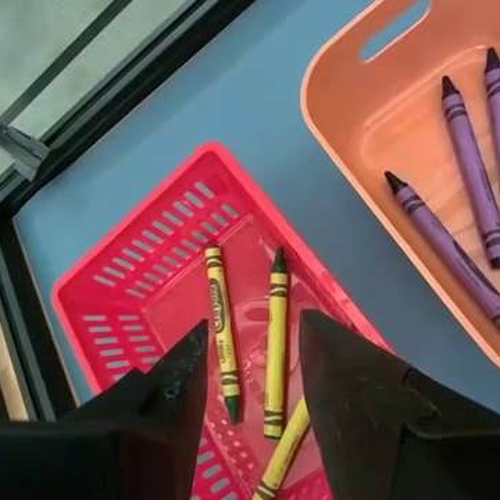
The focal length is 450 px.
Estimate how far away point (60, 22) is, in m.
1.678
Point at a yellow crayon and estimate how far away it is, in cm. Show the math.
Location: (214, 252)
Edge pixels: (212, 246), (235, 422)
Span in pixels = √((235 − 212)² + (422 − 246)²) = 177 px
Physical span ≈ 9.2 cm
Depth = focal length × physical span ÷ span in pixels = 450 × 9.2 ÷ 177 = 23.4 cm
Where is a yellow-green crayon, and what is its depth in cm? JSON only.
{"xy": [275, 360], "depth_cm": 21.9}
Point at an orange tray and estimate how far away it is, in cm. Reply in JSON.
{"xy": [371, 99], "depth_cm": 21.4}
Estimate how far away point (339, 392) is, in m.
0.078
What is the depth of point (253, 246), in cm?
24.5
